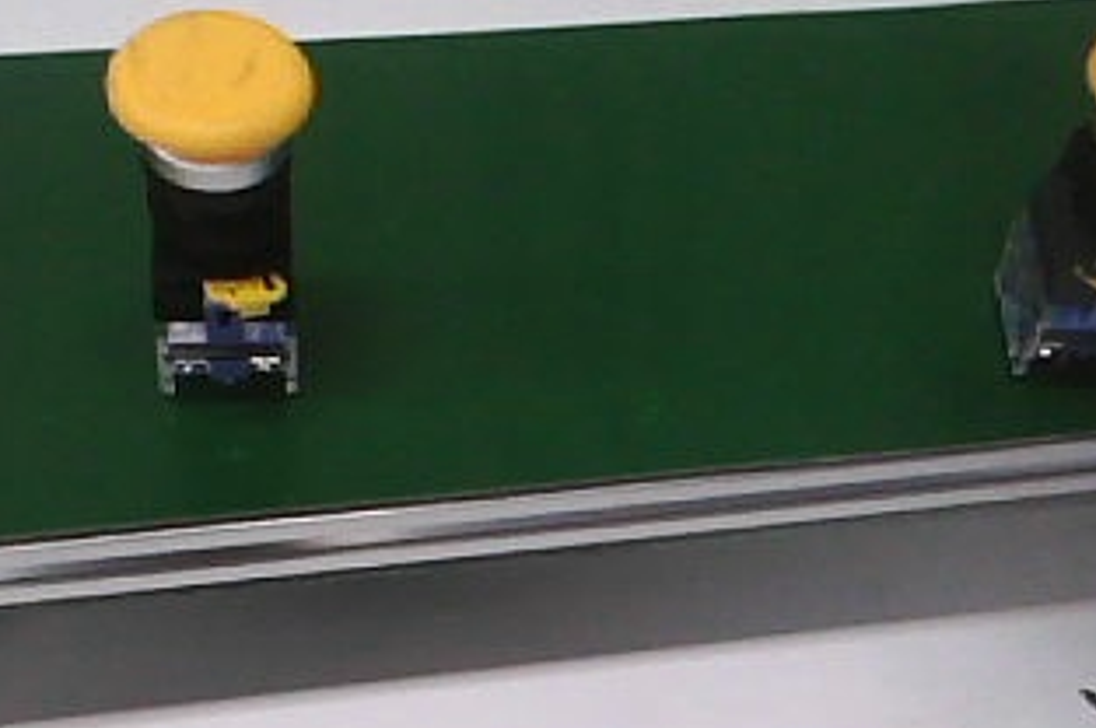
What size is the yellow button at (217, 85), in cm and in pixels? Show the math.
Physical size ≈ 3.7 cm
Opposite edges: (106, 85), (313, 85)
Size in pixels = 313 - 106 = 207 px
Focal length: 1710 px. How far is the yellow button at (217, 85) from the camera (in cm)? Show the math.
Distance = focal length * physical size / size in pixels = 1710 * 3.7 / 207 = 30.6 cm
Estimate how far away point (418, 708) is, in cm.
41.2
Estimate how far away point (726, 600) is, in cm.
43.8
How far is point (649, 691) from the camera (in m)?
0.420
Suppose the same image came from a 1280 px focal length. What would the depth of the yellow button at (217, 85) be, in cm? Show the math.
Distance = focal length * physical size / size in pixels = 1280 * 3.7 / 207 = 22.9 cm
